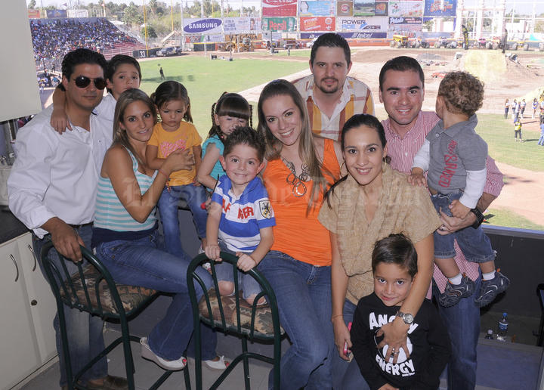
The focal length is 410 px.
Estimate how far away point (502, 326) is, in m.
2.812
